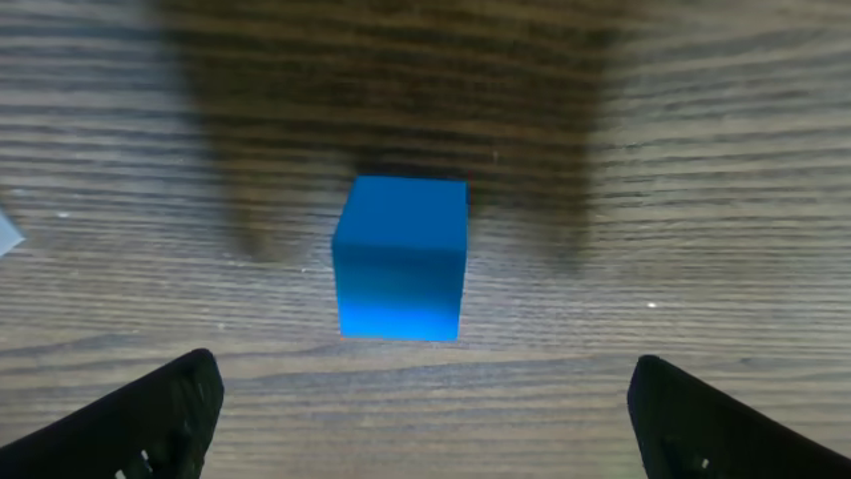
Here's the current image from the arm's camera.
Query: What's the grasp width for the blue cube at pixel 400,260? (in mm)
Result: 25 millimetres
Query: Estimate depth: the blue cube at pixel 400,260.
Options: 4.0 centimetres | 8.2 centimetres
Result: 8.2 centimetres
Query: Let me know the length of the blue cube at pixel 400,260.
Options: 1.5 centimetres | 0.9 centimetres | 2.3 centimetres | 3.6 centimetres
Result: 3.6 centimetres
